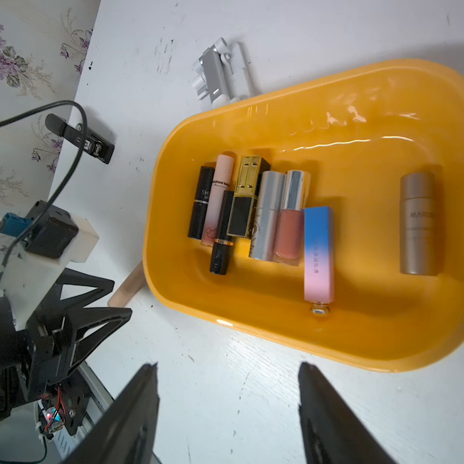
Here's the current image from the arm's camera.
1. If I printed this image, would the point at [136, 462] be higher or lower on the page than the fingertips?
The point at [136, 462] is lower in the image.
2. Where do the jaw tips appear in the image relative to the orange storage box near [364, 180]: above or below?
In the image, the jaw tips are below the orange storage box near [364, 180].
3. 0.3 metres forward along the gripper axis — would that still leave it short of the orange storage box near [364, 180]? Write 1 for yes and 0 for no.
0
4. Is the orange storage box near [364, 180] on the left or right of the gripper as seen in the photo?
Right, that's it.
